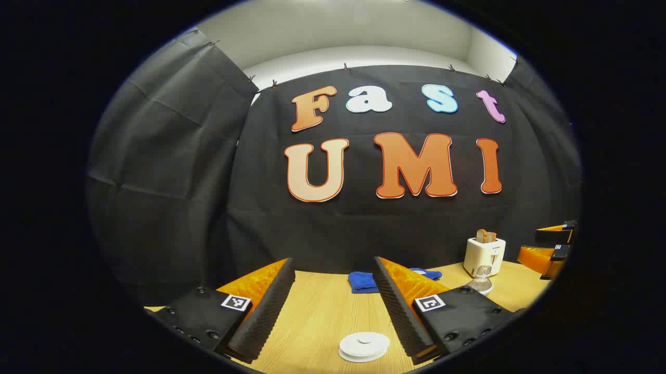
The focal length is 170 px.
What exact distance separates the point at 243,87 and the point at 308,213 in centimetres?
108.0

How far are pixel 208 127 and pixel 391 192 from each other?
957 millimetres

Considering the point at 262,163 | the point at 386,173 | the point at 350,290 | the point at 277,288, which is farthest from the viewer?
the point at 262,163

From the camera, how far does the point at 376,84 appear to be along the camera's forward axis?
70.3 centimetres

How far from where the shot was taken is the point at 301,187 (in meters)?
0.738

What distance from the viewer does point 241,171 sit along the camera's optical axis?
2.594 feet

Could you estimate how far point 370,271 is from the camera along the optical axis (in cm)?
62.9

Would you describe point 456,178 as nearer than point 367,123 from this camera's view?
Yes

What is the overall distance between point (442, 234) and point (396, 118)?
61.1cm

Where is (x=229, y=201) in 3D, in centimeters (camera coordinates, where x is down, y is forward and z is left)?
(7.1, 76.3, 55.3)

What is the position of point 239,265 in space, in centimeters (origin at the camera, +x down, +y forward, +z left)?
(48.7, 74.3, 53.2)

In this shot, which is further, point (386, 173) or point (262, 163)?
point (262, 163)

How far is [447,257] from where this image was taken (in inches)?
21.78

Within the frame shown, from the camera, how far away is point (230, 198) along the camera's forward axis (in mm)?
766

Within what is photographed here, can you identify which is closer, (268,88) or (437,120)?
(437,120)

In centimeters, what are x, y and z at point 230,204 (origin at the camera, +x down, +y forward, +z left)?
(9.0, 76.2, 54.9)

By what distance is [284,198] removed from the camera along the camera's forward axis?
749mm

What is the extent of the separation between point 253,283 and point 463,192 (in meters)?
0.737

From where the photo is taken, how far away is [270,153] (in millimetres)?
798

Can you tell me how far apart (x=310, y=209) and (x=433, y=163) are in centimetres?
56.8

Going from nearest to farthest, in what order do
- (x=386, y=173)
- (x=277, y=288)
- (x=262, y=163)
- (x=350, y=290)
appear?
(x=277, y=288) < (x=350, y=290) < (x=386, y=173) < (x=262, y=163)

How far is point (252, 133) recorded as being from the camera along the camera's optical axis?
0.813 metres

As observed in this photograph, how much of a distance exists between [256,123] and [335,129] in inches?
19.08
